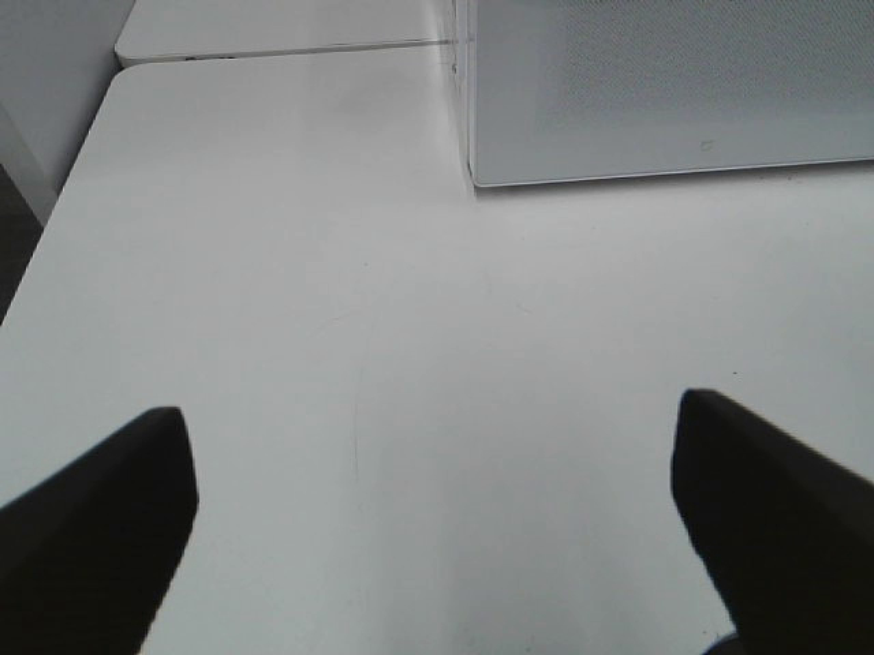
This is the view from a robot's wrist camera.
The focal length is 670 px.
Q: remaining end effector advance to the microwave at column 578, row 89? Answer in inches. Return JSON.
A: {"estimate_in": 15}
Q: Relative to my gripper, is the microwave on the left or the right? Return JSON.
A: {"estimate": "right"}
Q: Which direction, up or down in its own view, must the hand go to point right at the microwave? Return JSON.
A: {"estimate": "up"}
